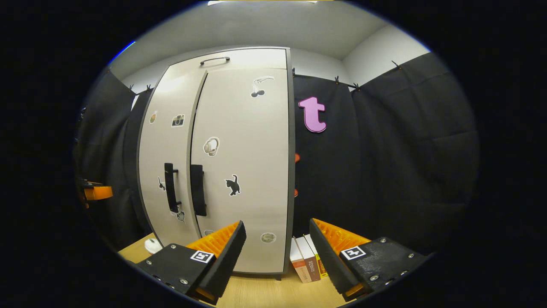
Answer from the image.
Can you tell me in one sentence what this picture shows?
A gripper with two black and orange fingers faces a pale cabinet covered in stickers, with black curtains and a pink letter t beside it.
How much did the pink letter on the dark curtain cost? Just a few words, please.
The photo can't tell that.
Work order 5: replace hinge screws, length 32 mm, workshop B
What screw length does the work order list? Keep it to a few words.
32 mm
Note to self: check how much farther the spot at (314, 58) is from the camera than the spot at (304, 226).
Approx. 47.9cm.
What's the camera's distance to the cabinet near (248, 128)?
Approx. 46.3cm.
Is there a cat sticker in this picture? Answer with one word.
Yes
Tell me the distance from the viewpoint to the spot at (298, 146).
Approx. 117.5cm.
